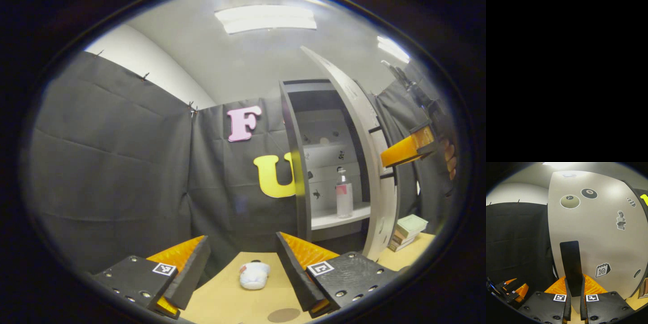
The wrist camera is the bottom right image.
Q1. Work out how far the surface at 605,257 is from the camera's viewpoint. Use meters. Format: JSON
A1. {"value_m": 0.136}

Q2. Work out how far the door handle seen at 570,264 is from the camera's viewpoint. Use meters. Format: JSON
A2. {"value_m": 0.104}

Q3. Work out how far the lone white sticker-covered cabinet door seen at 598,236 is from the camera's viewpoint. Use meters. Format: JSON
A3. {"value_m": 0.136}

Q4. Work out how far the surface at 569,261 is from the camera's viewpoint. Use meters. Format: JSON
A4. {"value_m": 0.104}

